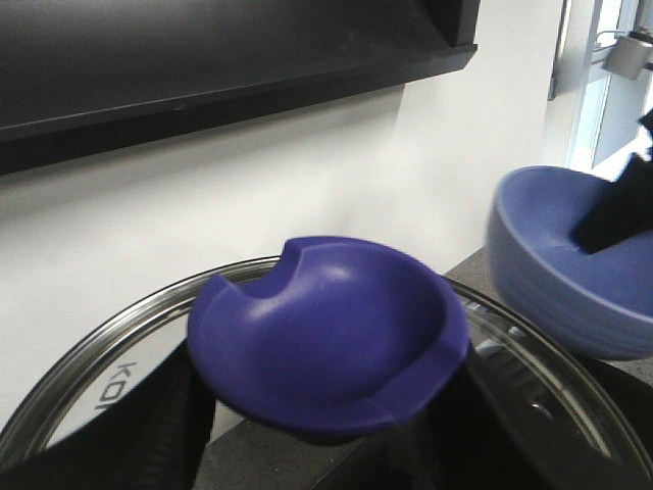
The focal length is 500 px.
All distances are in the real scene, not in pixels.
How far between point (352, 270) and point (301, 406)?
0.040m

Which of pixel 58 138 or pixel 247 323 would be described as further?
pixel 58 138

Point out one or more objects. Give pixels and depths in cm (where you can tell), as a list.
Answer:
- glass lid (92, 379)
- dark shelf (204, 61): 29.2 cm

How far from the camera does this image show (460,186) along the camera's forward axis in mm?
680

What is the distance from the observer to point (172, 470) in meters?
0.095

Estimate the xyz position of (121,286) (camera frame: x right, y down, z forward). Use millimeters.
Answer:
(-144, 43, 355)

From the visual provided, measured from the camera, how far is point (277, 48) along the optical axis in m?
0.327

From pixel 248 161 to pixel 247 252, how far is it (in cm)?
8.0

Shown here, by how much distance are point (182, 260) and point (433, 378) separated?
12.48 inches

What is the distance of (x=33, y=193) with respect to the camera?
0.296 metres

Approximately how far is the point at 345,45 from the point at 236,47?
0.310 ft

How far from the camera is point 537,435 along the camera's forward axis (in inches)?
3.19

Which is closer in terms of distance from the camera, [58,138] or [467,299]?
[467,299]

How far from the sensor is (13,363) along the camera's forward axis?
31.7 centimetres

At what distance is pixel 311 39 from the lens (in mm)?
348

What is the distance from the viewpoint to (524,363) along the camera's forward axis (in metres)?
0.163

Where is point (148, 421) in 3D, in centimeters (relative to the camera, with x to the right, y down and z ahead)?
(-3.1, 3.4, 8.8)

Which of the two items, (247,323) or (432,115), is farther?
(432,115)
